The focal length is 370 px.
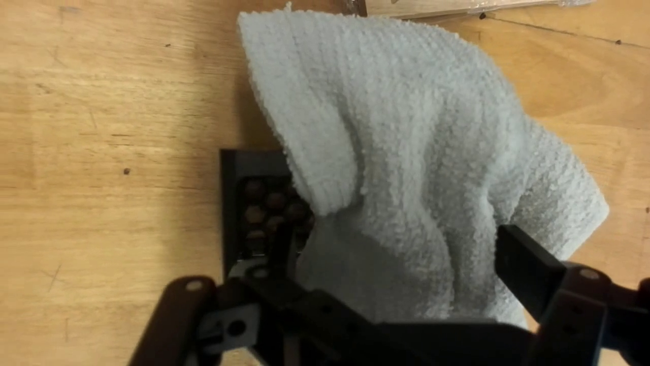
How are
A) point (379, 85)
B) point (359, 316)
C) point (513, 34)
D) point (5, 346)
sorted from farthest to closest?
1. point (513, 34)
2. point (5, 346)
3. point (379, 85)
4. point (359, 316)

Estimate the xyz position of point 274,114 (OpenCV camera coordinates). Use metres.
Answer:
(-0.020, -0.027, 0.141)

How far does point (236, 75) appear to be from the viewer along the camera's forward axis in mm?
260

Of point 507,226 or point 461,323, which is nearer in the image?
point 461,323

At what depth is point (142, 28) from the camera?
0.792 ft

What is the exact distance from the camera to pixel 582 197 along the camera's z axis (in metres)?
0.16

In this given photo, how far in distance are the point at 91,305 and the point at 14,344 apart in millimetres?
51

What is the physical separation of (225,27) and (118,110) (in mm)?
89

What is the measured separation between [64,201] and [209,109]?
0.11 meters

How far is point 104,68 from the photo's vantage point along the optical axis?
23.9cm

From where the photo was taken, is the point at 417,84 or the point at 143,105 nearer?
the point at 417,84

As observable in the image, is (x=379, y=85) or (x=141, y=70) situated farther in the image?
(x=141, y=70)

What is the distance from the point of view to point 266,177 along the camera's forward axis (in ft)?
0.88

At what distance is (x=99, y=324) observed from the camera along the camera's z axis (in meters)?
0.26

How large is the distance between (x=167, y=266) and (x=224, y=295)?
0.568 feet

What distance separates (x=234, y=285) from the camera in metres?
0.12

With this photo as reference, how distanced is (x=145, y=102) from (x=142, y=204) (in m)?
0.07

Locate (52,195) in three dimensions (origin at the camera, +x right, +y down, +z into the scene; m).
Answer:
(-0.177, 0.007, 0.240)

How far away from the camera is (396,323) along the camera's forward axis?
0.317 feet

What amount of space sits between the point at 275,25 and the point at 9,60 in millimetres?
189

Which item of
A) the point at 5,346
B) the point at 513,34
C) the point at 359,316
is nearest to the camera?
the point at 359,316

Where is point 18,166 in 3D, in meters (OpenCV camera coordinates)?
(-0.193, -0.012, 0.233)

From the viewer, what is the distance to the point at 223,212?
0.875 ft
